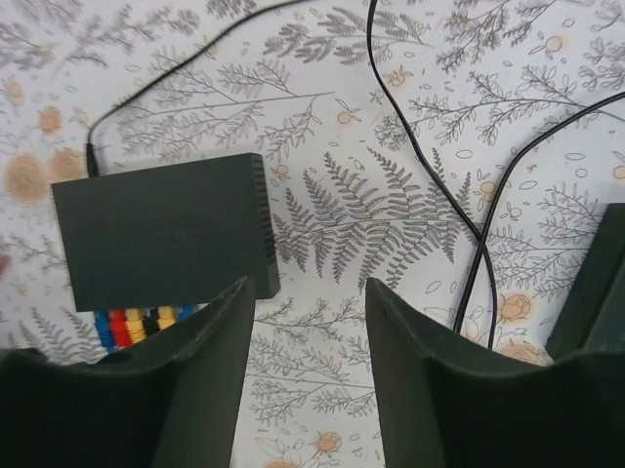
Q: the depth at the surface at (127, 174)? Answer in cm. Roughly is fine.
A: 27
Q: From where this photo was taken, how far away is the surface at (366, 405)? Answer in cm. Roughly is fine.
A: 29
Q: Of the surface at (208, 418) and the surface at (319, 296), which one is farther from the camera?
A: surface at (319, 296)
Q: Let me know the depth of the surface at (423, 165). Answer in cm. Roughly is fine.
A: 24
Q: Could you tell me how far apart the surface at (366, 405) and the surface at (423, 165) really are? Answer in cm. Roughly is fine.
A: 18
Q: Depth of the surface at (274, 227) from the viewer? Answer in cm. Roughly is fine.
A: 28
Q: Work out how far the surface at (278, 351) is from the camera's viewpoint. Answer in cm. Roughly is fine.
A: 29
